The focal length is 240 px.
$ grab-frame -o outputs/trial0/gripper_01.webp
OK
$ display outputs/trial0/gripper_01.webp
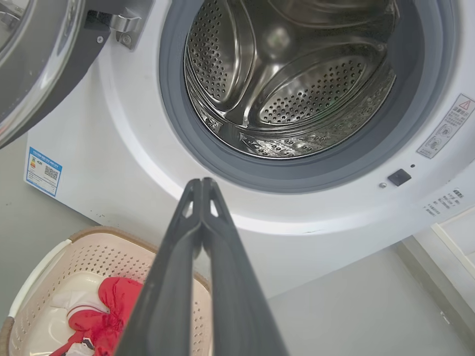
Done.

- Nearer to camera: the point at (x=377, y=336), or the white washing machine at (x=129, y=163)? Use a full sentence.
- Checking the point at (x=377, y=336) against the white washing machine at (x=129, y=163), the one with less depth is the white washing machine at (x=129, y=163).
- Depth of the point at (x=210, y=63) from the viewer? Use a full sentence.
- In camera coordinates, the point at (x=210, y=63) has a depth of 674 millimeters.
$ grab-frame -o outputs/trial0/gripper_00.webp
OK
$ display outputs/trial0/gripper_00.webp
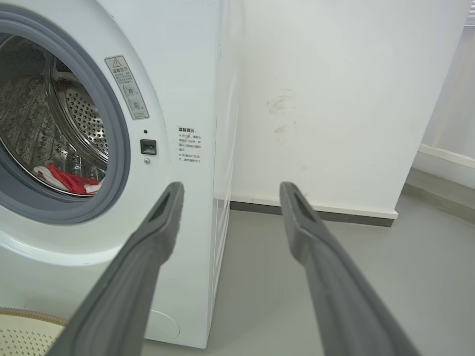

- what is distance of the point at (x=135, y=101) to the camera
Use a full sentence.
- Along the camera's viewing axis, the point at (x=135, y=101) is 318 millimeters out.
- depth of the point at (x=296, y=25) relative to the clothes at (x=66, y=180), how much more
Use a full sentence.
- The additional distance from the camera to the point at (x=296, y=25), beyond the clothes at (x=66, y=180), is 219 millimeters.
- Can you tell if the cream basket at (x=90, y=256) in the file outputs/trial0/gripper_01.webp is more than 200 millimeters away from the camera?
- Yep.
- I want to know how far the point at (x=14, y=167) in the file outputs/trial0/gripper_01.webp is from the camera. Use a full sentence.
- The image puts the point at (x=14, y=167) in the file outputs/trial0/gripper_01.webp at a depth of 479 millimeters.
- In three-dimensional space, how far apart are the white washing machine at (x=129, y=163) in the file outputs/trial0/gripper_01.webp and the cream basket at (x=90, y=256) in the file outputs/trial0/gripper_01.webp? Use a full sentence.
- Going straight from the white washing machine at (x=129, y=163) in the file outputs/trial0/gripper_01.webp to the cream basket at (x=90, y=256) in the file outputs/trial0/gripper_01.webp covers 195 millimeters.
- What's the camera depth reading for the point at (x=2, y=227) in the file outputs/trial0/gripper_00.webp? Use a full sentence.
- Seen from the camera, the point at (x=2, y=227) in the file outputs/trial0/gripper_00.webp lies at a depth of 444 millimeters.
